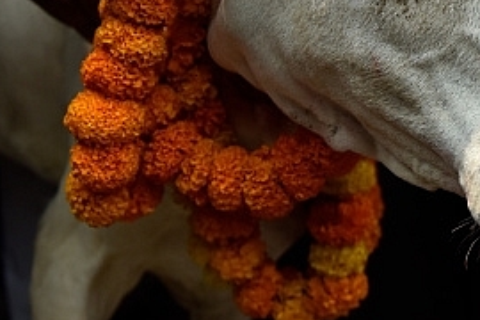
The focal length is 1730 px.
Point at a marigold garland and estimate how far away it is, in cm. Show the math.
Pixel: (203, 153)
Opposite edges: (100, 4), (342, 313)
Size in pixels = √((342 - 100)² + (313 - 4)²) = 392 px
Real size ≈ 28.8 cm
Depth = focal length · real size / size in pixels = 1730 · 28.8 / 392 = 127.1 cm
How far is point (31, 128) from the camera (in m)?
1.515
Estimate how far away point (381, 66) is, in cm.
112.5
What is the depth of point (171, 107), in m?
1.266
